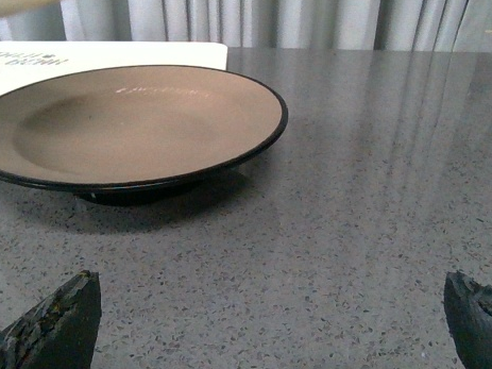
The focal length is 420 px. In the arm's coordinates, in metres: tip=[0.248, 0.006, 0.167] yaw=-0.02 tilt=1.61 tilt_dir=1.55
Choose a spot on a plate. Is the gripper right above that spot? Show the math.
Plate: pixel (141, 128)
Where the gripper would land: below the picture
Gap right in the picture ≈ -0.083 m
Gap up in the picture ≈ 0.257 m
Picture right, in the arm's axes = (cos(yaw), sin(yaw)) = (cos(-0.02), sin(-0.02)) = (1.000, -0.020)
Picture up, in the arm's axes = (-sin(yaw), cos(yaw)) = (0.020, 1.000)
Move = gap right · picture right + gap up · picture up = -0.083 · (1.000, -0.020) + 0.257 · (0.020, 1.000) = (-0.078, 0.259) m
Goal = tip + move = (0.248, 0.006) + (-0.078, 0.259) = (0.170, 0.265) m
Distance to move = √((-0.078)² + 0.259²) = 0.270 m
Lined up (within 0.02 m)? 0.270 ≥ 0.02, so no
